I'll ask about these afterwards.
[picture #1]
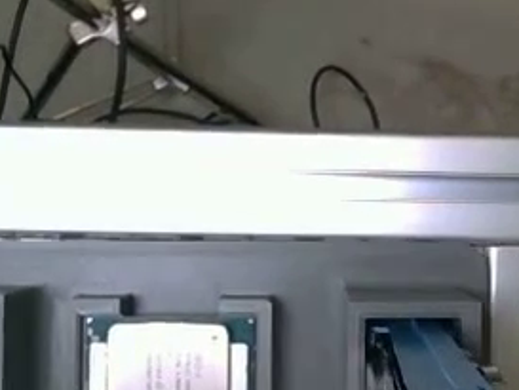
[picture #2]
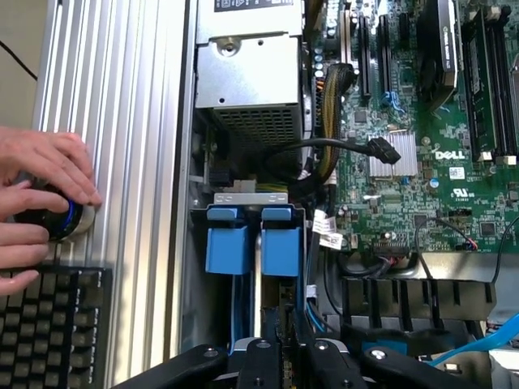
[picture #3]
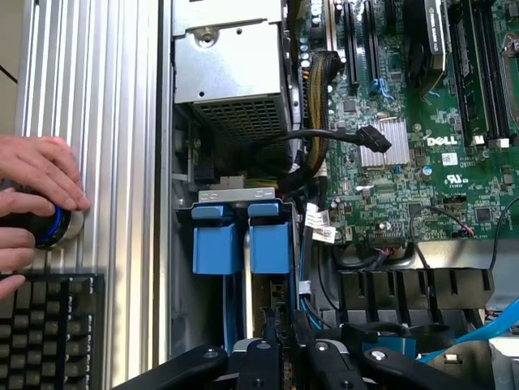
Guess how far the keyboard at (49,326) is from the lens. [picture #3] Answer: 32.0 cm
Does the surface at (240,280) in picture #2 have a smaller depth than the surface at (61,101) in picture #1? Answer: yes
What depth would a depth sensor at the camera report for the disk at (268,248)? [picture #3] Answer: 17.7 cm
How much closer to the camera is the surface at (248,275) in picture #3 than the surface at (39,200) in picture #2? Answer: 13.4 cm
